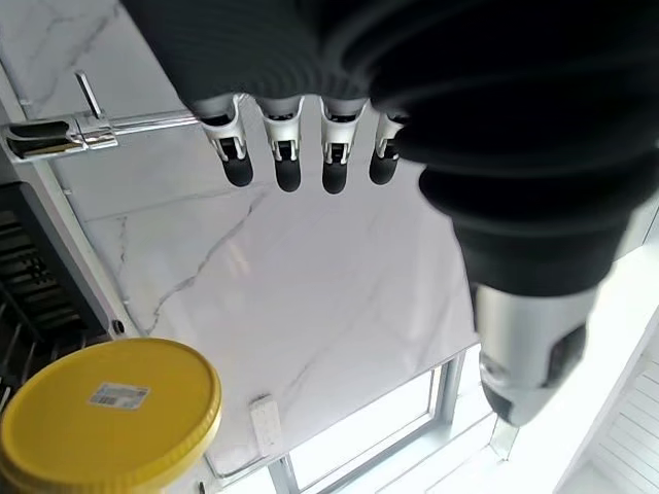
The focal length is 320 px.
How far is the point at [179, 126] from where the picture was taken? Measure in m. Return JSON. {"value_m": 0.513}
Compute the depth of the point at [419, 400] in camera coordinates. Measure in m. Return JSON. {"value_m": 1.493}
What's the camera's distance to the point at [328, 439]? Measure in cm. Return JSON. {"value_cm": 129.1}
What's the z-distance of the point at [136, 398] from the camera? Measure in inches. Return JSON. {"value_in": 12.4}
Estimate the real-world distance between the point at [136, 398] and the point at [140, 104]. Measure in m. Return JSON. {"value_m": 0.414}
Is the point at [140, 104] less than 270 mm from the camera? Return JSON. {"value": false}
